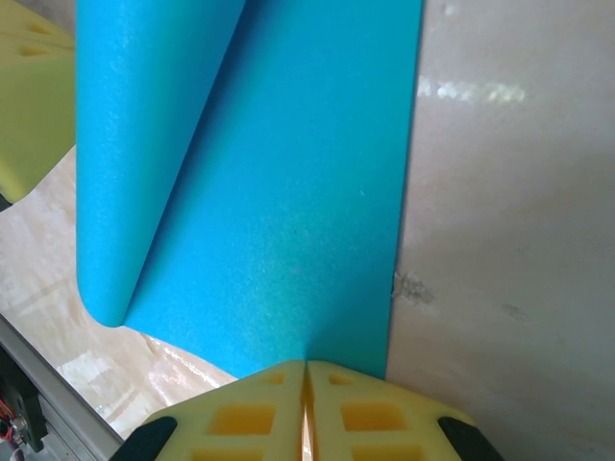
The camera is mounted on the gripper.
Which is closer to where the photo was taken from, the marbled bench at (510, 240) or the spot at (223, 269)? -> the marbled bench at (510, 240)
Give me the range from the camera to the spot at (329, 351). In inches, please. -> 3.3 inches
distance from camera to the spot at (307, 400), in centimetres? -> 8.2 centimetres
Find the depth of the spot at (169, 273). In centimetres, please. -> 10.6 centimetres
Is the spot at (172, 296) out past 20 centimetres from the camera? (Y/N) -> N
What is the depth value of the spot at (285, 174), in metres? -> 0.074 metres
